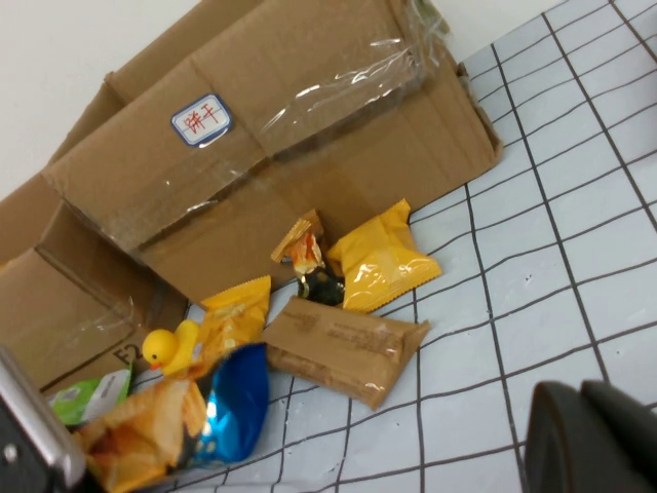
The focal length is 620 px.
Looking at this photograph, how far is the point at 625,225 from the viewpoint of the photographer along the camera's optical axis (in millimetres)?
358

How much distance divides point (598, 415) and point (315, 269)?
35.7 cm

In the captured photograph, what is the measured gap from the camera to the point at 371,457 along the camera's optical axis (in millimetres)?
349

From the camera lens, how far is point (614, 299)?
0.328 metres

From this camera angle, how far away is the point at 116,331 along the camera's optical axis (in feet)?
1.699

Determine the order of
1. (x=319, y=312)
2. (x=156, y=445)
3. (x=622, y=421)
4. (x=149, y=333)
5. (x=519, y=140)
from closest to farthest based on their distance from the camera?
(x=622, y=421)
(x=156, y=445)
(x=319, y=312)
(x=519, y=140)
(x=149, y=333)

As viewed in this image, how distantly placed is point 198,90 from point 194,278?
0.538 feet

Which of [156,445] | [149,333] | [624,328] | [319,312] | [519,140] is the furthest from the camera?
[149,333]

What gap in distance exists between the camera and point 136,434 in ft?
1.257

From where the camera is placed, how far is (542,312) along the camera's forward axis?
1.144 feet

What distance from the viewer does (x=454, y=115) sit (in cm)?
43.3

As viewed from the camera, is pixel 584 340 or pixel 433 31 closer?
pixel 584 340

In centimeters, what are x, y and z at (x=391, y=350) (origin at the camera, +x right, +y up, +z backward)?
(3.9, -5.4, -37.1)

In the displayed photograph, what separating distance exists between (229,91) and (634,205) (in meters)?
0.256

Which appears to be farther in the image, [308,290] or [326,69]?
[308,290]

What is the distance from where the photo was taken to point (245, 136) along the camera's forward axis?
42.3 centimetres

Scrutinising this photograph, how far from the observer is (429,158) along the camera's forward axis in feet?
1.490

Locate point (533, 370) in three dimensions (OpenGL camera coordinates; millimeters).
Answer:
(108, -58, -327)

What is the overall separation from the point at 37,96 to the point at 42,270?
26.1cm

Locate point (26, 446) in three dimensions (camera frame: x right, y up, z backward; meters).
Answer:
(-0.139, -0.087, -0.292)

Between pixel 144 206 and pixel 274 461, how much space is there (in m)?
0.202

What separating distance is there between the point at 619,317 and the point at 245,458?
233mm

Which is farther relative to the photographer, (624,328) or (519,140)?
(519,140)
